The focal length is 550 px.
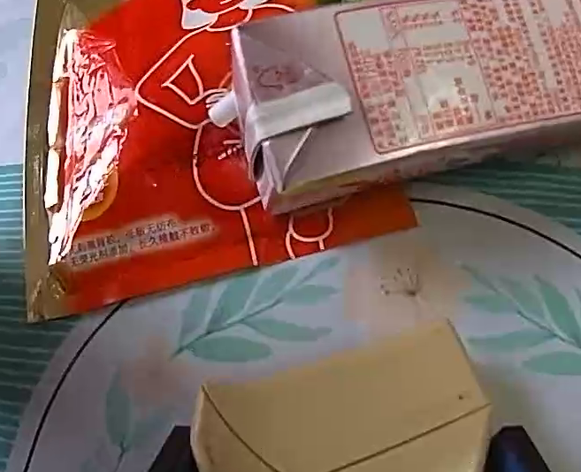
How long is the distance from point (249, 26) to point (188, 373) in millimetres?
86

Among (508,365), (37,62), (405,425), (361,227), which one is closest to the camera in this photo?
(405,425)

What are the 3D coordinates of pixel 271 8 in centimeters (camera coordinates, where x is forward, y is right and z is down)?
(15.8, -0.7, -7.1)

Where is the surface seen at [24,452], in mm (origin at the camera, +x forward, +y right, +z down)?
(127, -75, 57)

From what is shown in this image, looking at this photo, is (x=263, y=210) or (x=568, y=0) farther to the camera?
(x=263, y=210)

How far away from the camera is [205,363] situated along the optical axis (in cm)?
13.6

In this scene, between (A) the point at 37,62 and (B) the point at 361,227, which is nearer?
(B) the point at 361,227

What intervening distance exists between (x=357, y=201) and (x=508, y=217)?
45mm

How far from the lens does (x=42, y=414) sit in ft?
0.436

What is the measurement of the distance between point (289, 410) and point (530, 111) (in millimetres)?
83

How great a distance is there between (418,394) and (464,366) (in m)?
0.012

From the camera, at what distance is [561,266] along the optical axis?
0.139 meters

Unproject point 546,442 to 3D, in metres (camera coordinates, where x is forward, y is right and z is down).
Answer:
(0.114, 0.062, 0.050)

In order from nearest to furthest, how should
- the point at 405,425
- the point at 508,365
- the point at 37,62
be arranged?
the point at 405,425 < the point at 508,365 < the point at 37,62

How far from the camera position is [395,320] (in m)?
0.137

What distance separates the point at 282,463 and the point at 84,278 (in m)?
0.084

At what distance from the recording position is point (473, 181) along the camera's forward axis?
6.22 inches

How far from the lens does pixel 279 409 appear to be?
10.3 cm

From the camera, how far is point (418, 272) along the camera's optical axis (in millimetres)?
144

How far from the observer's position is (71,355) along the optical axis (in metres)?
0.142

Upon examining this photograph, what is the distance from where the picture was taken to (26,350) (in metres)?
0.144

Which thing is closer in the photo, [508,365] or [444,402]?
[444,402]

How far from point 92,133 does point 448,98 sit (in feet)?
0.352
